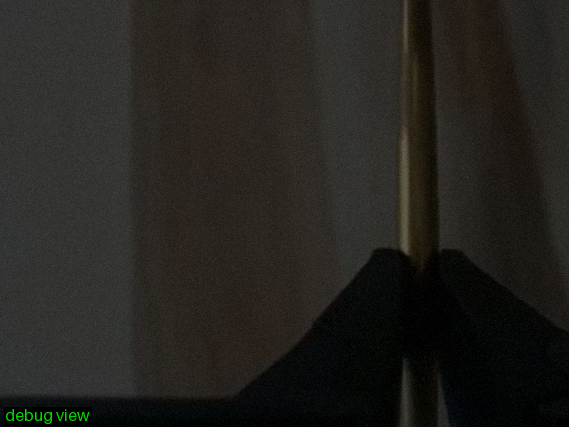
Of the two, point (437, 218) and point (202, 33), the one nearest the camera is point (437, 218).
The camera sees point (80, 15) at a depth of 15.3 cm.
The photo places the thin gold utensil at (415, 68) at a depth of 12.5 cm.
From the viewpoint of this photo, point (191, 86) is 14.0 cm away.
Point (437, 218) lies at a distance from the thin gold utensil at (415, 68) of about 3.4 cm.
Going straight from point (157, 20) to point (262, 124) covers 4.0 cm.
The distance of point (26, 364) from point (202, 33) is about 8.2 cm.
